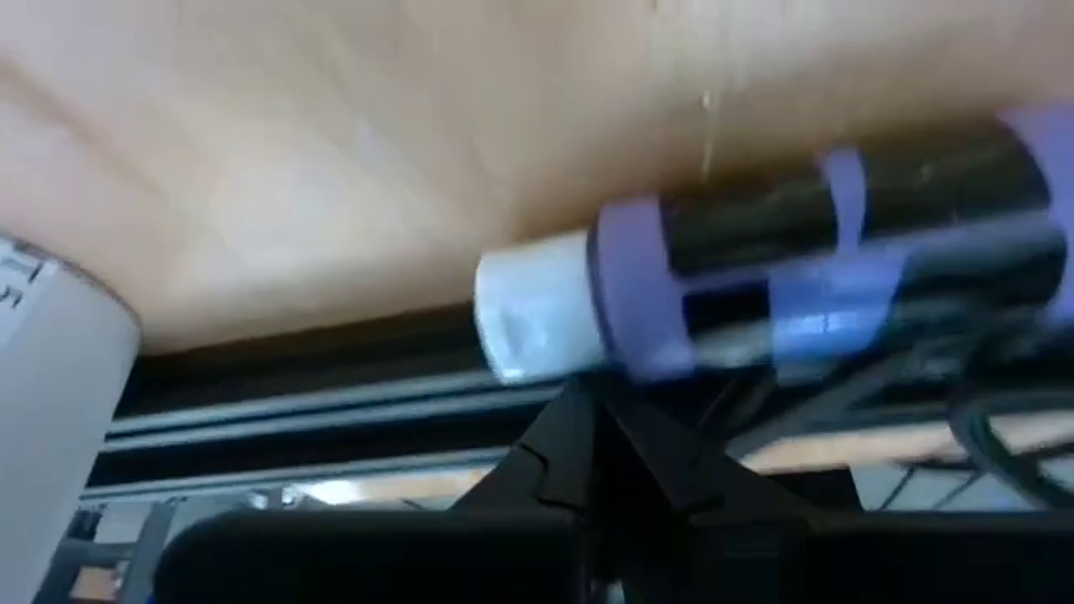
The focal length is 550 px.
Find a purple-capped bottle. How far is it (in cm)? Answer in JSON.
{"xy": [860, 249], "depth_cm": 9.0}
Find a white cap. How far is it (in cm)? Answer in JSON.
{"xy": [539, 326], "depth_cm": 10.8}
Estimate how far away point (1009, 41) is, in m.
0.082
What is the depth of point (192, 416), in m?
0.157
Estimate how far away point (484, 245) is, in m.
0.122
